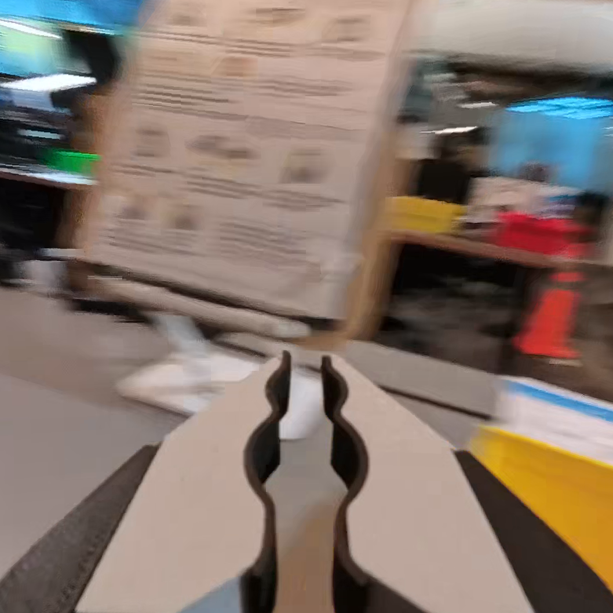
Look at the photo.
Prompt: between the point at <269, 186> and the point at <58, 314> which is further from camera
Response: The point at <58, 314>.

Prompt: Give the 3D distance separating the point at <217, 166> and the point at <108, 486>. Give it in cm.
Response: 46.1 centimeters.

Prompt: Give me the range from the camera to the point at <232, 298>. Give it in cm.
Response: 47.1 centimeters.

